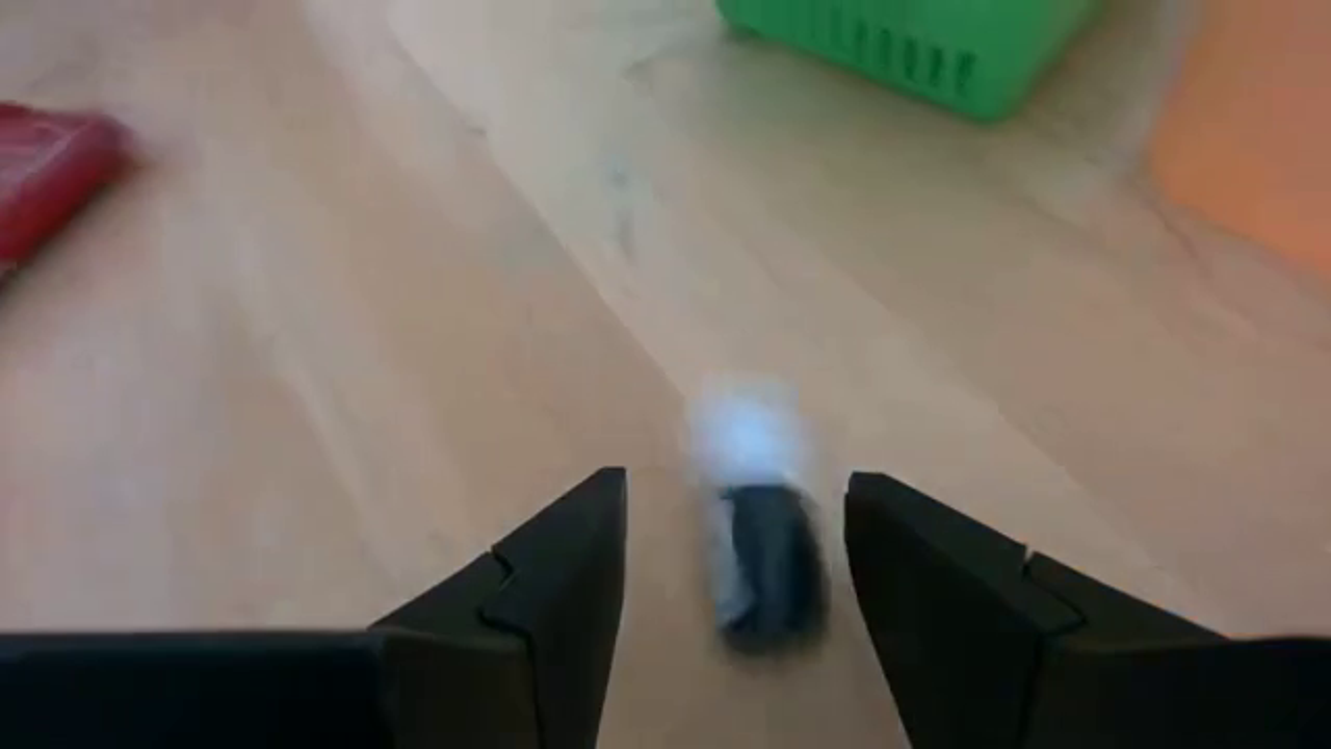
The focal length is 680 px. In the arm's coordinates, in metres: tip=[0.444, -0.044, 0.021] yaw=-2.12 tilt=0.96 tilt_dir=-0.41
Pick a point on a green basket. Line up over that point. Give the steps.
Green basket: at (963, 53)
Going straight down, the gripper lands at: (743, 526)
Gap right in the image ≈ 0.059 m
Gap up in the image ≈ 0.102 m
Image right, in the arm's axes = (cos(yaw), sin(yaw)) = (cos(-2.12), sin(-2.12)) = (-0.522, -0.853)
Image up, in the arm's axes = (-sin(yaw), cos(yaw)) = (0.853, -0.522)
Move = gap right · image right + gap up · image up = 0.059 · (-0.522, -0.853) + 0.102 · (0.853, -0.522) = (0.056, -0.104) m
Target = tip + move = (0.444, -0.044) + (0.056, -0.104) = (0.500, -0.148) m
Distance to move = √(0.056² + (-0.104)²) = 0.118 m
Lined up already (within 0.02 m)? 0.118 ≥ 0.02, so no
